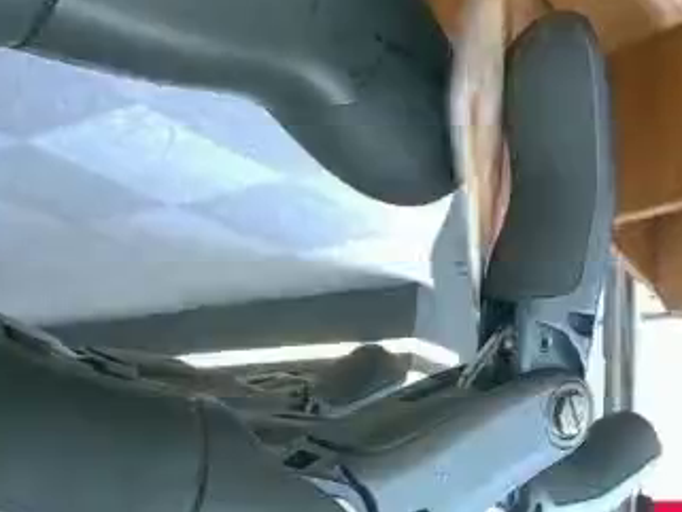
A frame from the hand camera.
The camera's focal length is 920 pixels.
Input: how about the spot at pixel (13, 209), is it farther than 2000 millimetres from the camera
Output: yes
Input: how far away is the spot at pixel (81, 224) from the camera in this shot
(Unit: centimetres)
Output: It's roughly 336.2 centimetres from the lens.
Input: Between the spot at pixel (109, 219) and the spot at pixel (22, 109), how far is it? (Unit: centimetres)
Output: 86.5 centimetres
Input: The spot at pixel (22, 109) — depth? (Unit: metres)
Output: 2.463 metres.
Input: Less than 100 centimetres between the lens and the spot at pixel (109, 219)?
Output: no
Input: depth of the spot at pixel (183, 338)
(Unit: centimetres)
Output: I'd estimate 445.9 centimetres.
